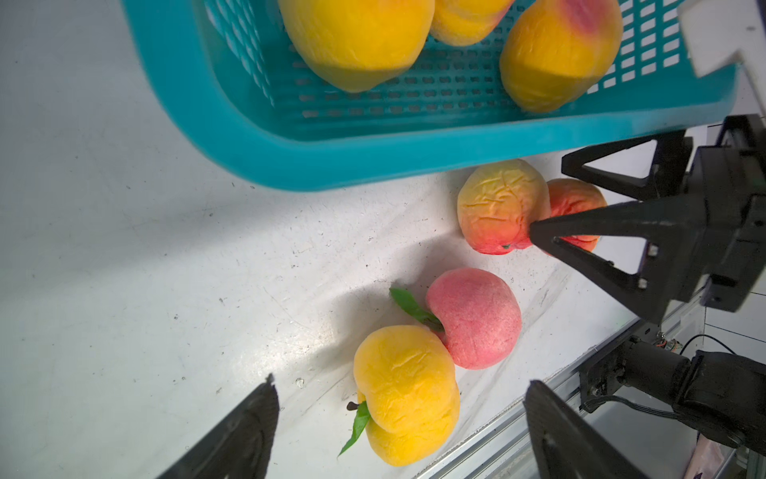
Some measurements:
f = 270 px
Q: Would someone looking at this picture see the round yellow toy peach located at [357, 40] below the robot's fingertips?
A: No.
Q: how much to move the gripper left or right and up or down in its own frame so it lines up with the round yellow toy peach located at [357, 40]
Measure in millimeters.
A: The in-plane displacement from the gripper axis to the round yellow toy peach located at [357, 40] amounts to 16 millimeters to the left and 109 millimeters up.
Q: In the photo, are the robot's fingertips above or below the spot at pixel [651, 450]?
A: In the photo, the robot's fingertips are above the spot at pixel [651, 450].
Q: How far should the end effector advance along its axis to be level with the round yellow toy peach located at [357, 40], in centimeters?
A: The round yellow toy peach located at [357, 40] is 8.9 centimeters ahead.
